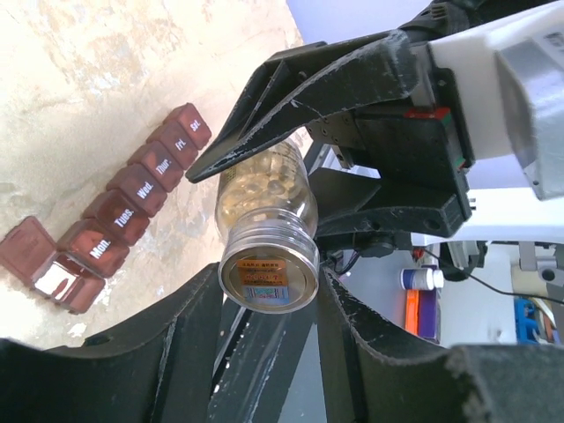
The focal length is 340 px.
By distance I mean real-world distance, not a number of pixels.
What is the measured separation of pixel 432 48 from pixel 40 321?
0.893 feet

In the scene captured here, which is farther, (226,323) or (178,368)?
(226,323)

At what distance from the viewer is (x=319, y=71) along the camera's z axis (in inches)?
5.74

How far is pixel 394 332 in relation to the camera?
0.08m

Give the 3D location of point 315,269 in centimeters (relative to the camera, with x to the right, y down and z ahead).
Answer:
(1.0, 2.0, 12.8)

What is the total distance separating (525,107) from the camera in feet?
0.32

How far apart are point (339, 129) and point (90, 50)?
216 millimetres

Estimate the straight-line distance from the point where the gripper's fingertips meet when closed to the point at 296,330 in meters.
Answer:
0.33

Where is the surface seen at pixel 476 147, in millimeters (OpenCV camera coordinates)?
(83, -29, 150)

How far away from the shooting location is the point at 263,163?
0.541 ft

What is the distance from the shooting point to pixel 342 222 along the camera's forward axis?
190 mm

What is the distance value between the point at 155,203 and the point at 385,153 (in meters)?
0.19

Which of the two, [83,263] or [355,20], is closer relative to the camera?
[83,263]

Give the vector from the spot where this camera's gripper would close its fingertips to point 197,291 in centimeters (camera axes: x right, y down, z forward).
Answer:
(-2.0, -0.1, -4.2)

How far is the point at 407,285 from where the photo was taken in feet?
2.67

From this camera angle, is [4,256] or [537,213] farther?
[537,213]

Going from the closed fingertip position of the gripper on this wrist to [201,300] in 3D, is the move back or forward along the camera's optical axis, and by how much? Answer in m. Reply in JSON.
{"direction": "back", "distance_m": 0.046}

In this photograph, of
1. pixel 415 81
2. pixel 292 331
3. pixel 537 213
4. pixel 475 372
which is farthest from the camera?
pixel 292 331

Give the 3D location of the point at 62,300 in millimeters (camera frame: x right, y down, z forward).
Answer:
(-145, 55, 218)

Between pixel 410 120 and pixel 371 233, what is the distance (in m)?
0.29

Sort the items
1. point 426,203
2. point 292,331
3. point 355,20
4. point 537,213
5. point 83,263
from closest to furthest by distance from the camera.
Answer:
1. point 426,203
2. point 83,263
3. point 537,213
4. point 292,331
5. point 355,20

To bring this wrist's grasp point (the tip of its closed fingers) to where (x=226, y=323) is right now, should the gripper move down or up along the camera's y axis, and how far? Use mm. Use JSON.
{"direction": "down", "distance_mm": 96}

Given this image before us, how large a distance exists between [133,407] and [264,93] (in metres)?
0.15

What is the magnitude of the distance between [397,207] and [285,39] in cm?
44.4

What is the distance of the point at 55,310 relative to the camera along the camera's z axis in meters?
0.23

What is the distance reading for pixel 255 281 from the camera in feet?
0.43

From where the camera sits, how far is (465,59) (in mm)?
122
